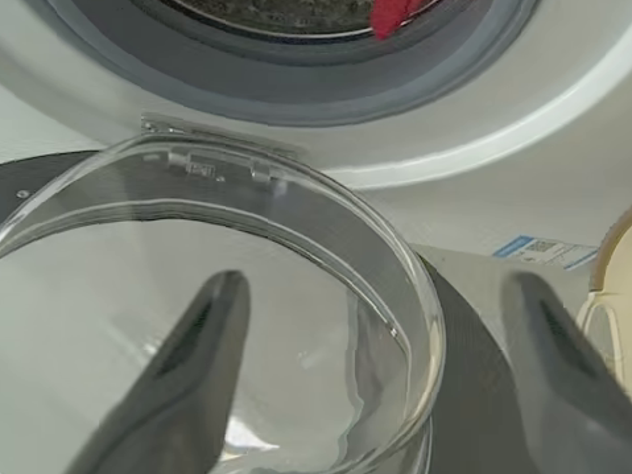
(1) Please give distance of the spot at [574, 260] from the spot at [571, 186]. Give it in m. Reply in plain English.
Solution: From the spot at [574, 260] to the spot at [571, 186] it is 0.137 m.
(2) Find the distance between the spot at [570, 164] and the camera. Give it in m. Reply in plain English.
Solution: The distance from the camera to the spot at [570, 164] is 0.488 m.
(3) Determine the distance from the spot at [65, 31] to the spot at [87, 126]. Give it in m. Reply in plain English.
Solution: Between the spot at [65, 31] and the spot at [87, 126], the distance is 0.090 m.
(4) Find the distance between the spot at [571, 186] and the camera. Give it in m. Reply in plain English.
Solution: The depth of the spot at [571, 186] is 0.513 m.
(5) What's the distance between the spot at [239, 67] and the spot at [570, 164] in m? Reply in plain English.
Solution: The estimated distance from the spot at [570, 164] to the spot at [239, 67] is 0.266 m.
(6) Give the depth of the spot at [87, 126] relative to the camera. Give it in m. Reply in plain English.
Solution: Seen from the camera, the spot at [87, 126] lies at a depth of 0.526 m.
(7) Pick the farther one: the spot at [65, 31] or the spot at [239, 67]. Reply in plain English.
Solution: Ranking the spot at [65, 31] and the spot at [239, 67] by depth, the farther comes out as the spot at [239, 67].
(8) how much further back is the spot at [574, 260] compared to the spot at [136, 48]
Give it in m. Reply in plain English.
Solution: The spot at [574, 260] is farther from the camera than the spot at [136, 48] by 0.146 m.
